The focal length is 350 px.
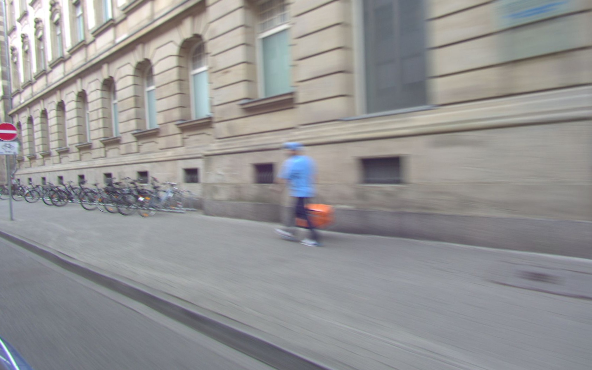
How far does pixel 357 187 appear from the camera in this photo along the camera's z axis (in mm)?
6479

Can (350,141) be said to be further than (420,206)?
Yes

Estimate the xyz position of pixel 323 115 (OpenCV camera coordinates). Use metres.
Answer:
(0.55, -1.37, 7.18)

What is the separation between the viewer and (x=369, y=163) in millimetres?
6496

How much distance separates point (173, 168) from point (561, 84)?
424 inches

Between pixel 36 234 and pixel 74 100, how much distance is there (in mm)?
12660

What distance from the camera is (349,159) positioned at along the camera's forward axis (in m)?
6.59

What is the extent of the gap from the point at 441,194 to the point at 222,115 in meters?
6.30

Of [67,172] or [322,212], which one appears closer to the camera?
[322,212]

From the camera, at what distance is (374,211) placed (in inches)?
248

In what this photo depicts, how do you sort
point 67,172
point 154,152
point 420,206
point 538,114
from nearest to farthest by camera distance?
1. point 538,114
2. point 420,206
3. point 154,152
4. point 67,172

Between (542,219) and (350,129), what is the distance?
10.8 feet

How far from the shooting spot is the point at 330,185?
22.4 ft

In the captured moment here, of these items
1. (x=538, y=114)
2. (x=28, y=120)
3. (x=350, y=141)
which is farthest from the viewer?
(x=28, y=120)

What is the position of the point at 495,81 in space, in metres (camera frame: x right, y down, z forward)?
(2.92, -1.48, 5.19)

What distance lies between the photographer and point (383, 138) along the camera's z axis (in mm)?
6150

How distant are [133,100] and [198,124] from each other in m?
4.89

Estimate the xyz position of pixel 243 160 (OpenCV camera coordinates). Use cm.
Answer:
(-131, -61, 882)

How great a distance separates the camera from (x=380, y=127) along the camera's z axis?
6.22m

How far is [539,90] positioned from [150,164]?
1222cm

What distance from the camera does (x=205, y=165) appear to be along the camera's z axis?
987 centimetres

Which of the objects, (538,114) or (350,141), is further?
(350,141)

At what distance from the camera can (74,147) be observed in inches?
740
